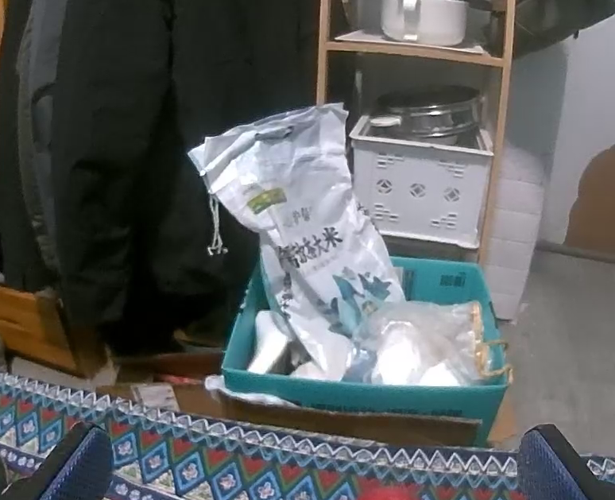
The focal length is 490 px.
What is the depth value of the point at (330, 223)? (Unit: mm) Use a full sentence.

The point at (330, 223) appears at a camera distance of 688 mm.

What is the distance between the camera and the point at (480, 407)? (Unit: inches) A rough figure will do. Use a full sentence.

The z-distance from the camera to the point at (480, 407) is 21 in.

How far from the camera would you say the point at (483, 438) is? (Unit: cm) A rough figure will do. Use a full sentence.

From where the picture was taken, the point at (483, 438) is about 58 cm away.

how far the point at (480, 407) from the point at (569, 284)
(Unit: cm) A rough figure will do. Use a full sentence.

The segment joining the point at (480, 407) and the point at (569, 284) has a length of 103 cm.

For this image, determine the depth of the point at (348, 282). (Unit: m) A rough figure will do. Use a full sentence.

The point at (348, 282) appears at a camera distance of 0.64 m.

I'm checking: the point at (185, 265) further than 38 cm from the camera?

yes

